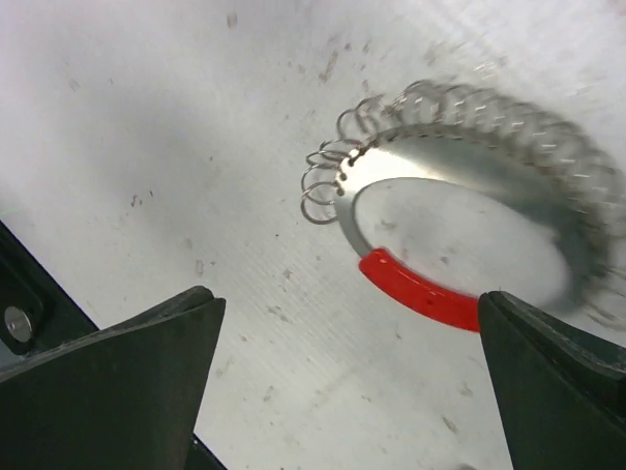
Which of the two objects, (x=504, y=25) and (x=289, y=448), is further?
(x=289, y=448)

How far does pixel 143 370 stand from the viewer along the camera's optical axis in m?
0.097

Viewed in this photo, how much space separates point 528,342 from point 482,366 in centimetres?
13.3

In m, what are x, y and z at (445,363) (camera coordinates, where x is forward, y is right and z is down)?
(0.229, 0.070, 0.068)

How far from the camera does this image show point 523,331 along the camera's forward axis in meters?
0.102

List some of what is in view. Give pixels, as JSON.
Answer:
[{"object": "keyring", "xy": [542, 146]}]

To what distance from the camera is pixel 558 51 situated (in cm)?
17.5

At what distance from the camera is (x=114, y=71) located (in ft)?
0.930

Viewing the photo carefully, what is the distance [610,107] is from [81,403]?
0.660 feet

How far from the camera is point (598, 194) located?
180 mm

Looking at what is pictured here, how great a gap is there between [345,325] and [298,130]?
4.29 inches

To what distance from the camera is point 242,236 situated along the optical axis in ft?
0.881

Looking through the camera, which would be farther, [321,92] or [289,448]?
[289,448]

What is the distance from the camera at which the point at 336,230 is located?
240 millimetres

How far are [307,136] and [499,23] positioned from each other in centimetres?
10.4

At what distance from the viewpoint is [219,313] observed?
0.497 ft

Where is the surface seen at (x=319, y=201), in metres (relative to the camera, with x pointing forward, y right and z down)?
(0.240, 0.004, -0.018)

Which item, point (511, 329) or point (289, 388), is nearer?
point (511, 329)
